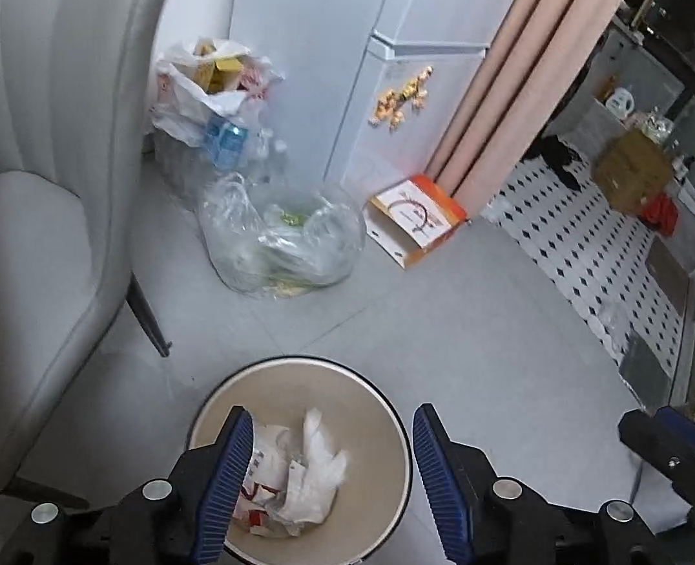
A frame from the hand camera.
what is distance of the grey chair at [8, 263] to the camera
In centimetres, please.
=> 36.5 cm
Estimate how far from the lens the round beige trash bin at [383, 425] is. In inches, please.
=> 17.7 in
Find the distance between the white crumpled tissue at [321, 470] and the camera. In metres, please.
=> 0.576 m
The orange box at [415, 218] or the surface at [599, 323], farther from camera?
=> the surface at [599, 323]
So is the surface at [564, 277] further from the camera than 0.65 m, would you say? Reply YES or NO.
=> YES
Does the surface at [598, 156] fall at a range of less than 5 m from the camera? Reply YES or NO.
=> YES
